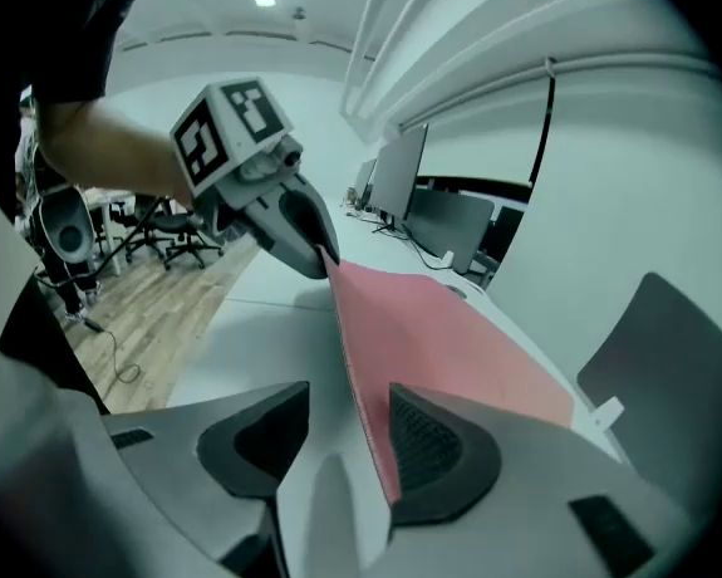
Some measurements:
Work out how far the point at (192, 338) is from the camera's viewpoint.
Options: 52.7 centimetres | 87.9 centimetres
87.9 centimetres
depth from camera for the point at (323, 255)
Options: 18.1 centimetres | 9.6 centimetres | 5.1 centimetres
18.1 centimetres
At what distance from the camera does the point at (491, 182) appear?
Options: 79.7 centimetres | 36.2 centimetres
79.7 centimetres
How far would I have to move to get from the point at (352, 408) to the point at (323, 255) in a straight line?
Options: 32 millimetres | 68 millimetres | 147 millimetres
147 millimetres
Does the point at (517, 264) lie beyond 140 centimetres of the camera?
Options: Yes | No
No
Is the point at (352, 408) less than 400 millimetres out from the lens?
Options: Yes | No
Yes
